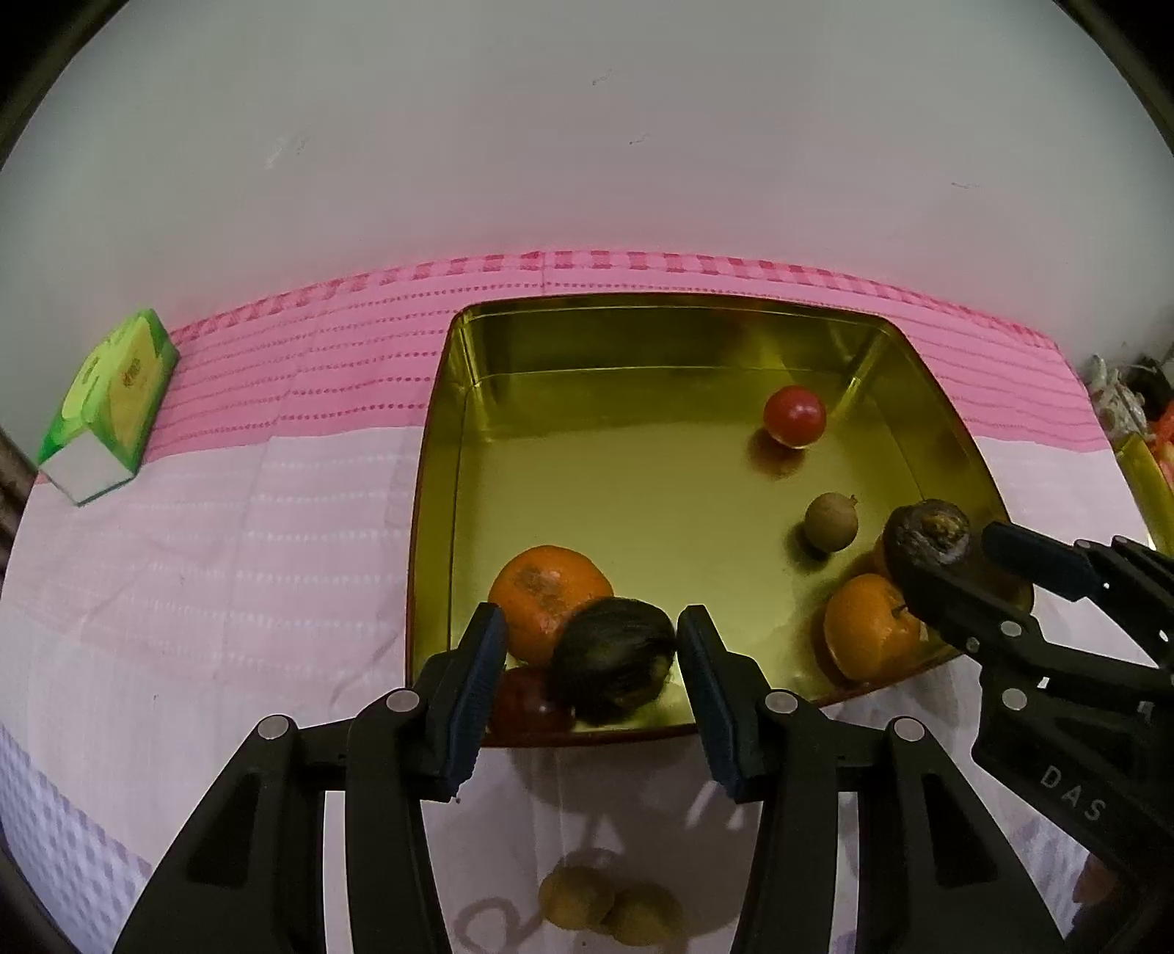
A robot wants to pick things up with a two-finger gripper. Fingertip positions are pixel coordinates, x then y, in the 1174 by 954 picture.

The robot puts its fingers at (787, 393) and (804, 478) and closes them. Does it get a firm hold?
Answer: Yes

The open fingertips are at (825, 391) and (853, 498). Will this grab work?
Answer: No

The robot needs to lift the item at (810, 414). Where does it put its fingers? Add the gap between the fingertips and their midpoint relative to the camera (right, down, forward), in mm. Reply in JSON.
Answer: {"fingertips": [[726, 440], [841, 425]], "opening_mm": 70, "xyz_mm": [97, -32, 205]}

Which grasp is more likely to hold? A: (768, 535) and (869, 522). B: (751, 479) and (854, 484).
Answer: A

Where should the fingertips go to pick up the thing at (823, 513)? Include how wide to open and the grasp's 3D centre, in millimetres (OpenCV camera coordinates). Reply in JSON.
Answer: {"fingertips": [[786, 494], [857, 570]], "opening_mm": 47, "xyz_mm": [101, 15, 179]}

